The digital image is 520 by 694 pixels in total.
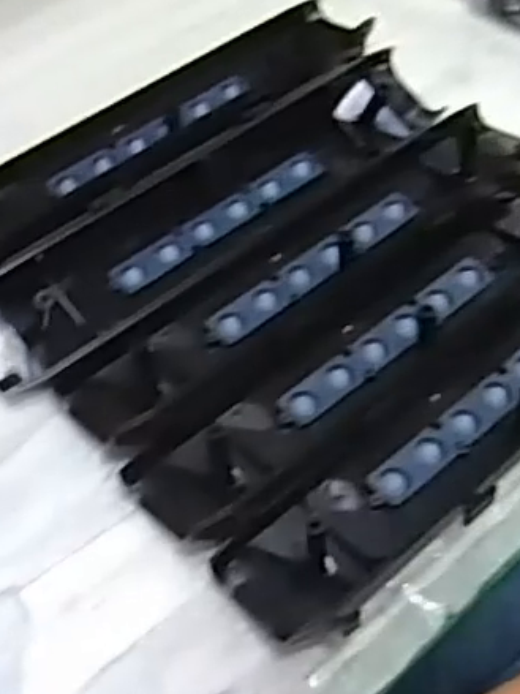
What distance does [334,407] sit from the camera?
0.396 metres

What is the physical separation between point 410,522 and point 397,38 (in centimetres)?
29.7

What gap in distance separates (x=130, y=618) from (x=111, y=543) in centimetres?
3.1

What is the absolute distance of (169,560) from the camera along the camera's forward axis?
0.349 metres

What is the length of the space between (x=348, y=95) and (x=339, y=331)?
0.155 m

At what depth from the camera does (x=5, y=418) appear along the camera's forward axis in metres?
0.382

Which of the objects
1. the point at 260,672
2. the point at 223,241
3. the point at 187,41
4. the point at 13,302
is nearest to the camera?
the point at 260,672

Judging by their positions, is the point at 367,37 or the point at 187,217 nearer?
the point at 187,217

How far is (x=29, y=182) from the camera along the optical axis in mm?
454

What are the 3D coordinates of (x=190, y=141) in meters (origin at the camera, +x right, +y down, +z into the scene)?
(-0.034, -0.100, 0.463)

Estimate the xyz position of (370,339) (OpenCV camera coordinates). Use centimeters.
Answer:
(4.9, -0.3, 41.9)

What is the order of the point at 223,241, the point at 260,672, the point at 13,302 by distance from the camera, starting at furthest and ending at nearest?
the point at 223,241 → the point at 13,302 → the point at 260,672

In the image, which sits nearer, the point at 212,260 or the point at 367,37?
the point at 212,260

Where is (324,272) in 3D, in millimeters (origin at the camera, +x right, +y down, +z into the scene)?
(30, -34, 439)

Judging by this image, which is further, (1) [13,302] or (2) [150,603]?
(1) [13,302]

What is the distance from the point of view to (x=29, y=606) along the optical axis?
331 mm

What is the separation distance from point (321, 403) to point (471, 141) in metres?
0.174

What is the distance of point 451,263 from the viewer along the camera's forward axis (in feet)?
1.479

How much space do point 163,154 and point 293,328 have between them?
111 mm

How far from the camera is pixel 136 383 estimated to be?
1.298 ft

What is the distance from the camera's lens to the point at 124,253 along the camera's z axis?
433 mm

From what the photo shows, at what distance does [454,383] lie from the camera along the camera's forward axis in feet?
1.343

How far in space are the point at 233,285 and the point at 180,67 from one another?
156 mm
